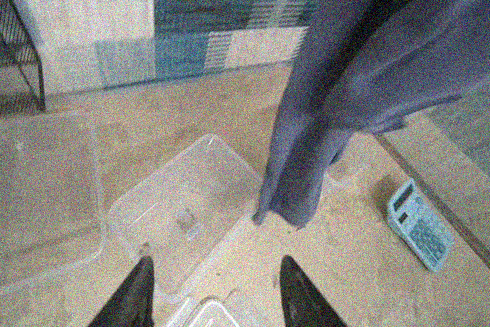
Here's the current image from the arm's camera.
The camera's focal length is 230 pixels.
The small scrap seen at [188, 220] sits 33 cm from the gripper's fingertips.
